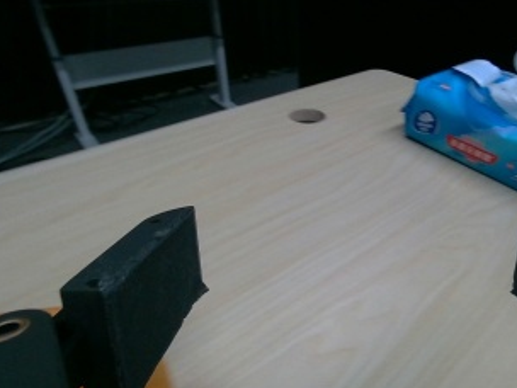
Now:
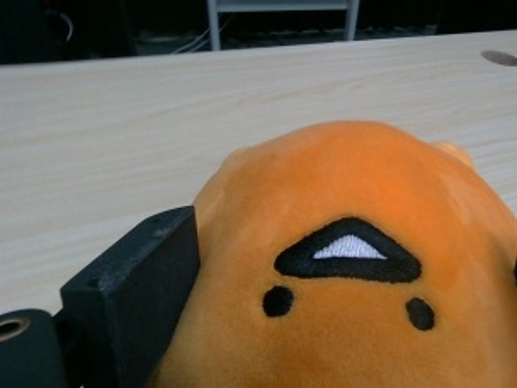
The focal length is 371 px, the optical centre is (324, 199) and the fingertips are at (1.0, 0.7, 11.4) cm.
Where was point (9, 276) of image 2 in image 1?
out of view
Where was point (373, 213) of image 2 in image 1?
out of view
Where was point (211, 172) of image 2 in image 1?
out of view
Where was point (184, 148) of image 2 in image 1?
out of view
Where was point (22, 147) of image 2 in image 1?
out of view
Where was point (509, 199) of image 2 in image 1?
[298, 269]
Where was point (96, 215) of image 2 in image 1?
out of view
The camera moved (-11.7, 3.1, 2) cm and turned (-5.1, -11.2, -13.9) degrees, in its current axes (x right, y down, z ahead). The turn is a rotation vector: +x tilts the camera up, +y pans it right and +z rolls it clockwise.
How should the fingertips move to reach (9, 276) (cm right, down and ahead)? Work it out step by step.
Match in image 1: out of view, so can't triangulate
Depth ≈ 17.8 cm
Right of the camera ≈ -15.3 cm
Down from the camera ≈ 3.7 cm
Offset = (right, down, depth) - fingertips = (-15.3, 3.7, 17.8) - (1.0, 0.7, 11.4) = (-16.3, 3.0, 6.4) cm
Between the fingers? no
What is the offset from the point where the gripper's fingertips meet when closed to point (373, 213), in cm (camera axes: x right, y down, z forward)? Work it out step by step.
Match in image 1: out of view, so can't triangulate
Depth ≈ 8.7 cm
Right of the camera = (x - centre x) * depth / focal length = (373 - 324) * 8.7 / 371 = 1.1 cm
Down from the camera = (y - centre y) * depth / focal length = (213 - 199) * 8.7 / 371 = 0.3 cm
Offset = (right, down, depth) - fingertips = (1.1, 0.3, 8.7) - (1.0, 0.7, 11.4) = (0.1, -0.4, -2.7) cm
Between the fingers? maybe
